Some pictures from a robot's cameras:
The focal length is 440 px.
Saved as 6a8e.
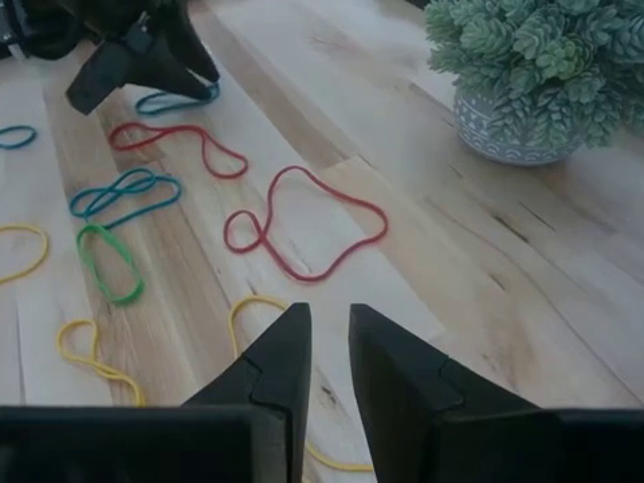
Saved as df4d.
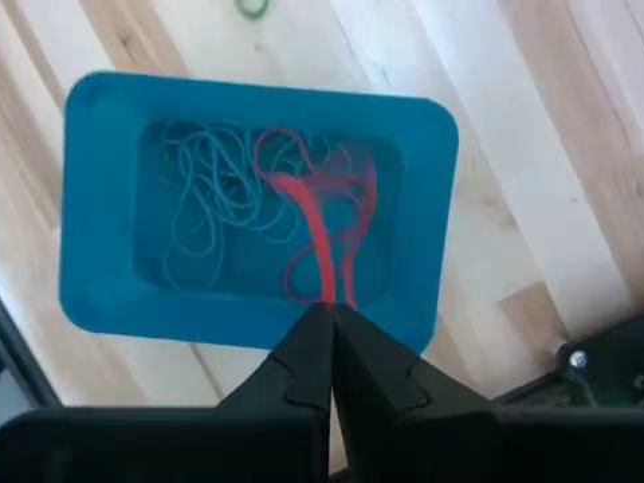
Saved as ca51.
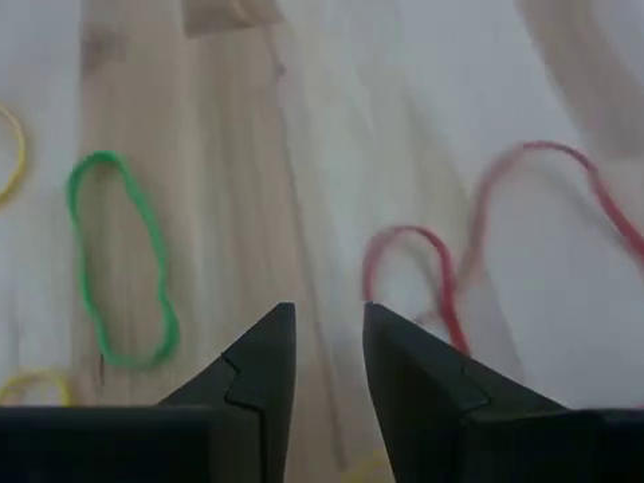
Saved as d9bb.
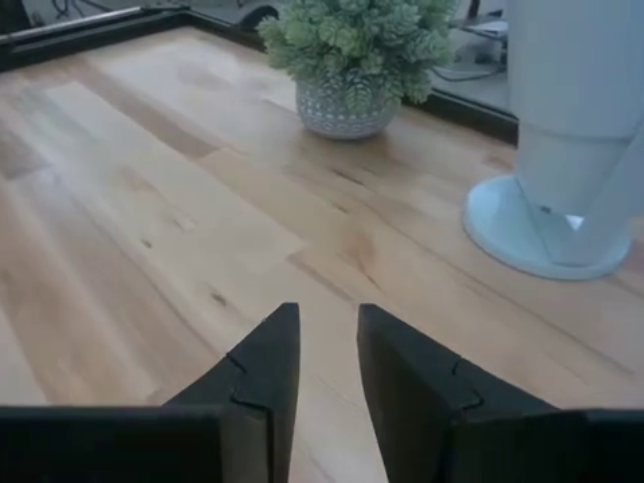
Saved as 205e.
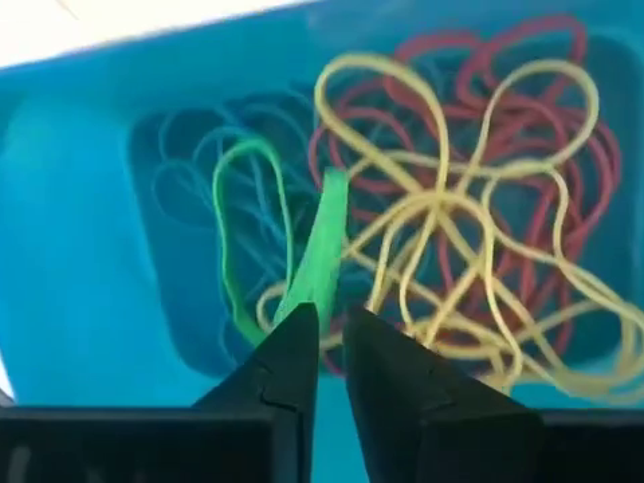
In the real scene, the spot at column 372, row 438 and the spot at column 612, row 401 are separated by 11 centimetres, point to point.
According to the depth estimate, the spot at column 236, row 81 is 13 centimetres from the camera.
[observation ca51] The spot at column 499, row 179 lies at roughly 15 centimetres from the camera.
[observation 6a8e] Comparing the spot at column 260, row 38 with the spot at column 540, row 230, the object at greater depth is the spot at column 260, row 38.
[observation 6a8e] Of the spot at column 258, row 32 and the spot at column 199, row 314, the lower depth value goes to the spot at column 199, row 314.
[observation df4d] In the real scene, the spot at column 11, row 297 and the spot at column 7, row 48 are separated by 16 centimetres, point to point.
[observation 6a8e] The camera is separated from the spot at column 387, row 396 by 8 centimetres.
